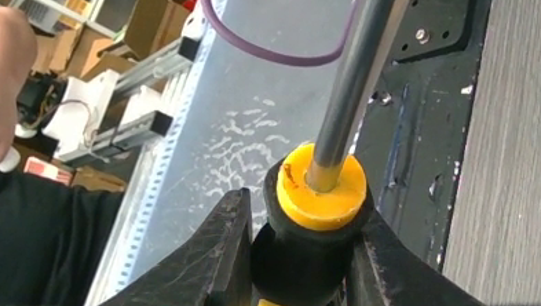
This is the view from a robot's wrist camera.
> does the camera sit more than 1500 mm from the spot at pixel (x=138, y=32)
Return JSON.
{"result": true}
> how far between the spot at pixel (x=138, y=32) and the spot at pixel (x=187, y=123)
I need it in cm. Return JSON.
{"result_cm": 195.7}
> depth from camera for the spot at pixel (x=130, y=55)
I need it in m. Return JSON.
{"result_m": 2.615}
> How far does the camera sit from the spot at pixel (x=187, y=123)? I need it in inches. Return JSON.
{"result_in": 30.0}
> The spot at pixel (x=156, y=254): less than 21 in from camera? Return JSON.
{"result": false}
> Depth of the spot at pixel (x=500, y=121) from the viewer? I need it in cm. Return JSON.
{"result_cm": 35.3}
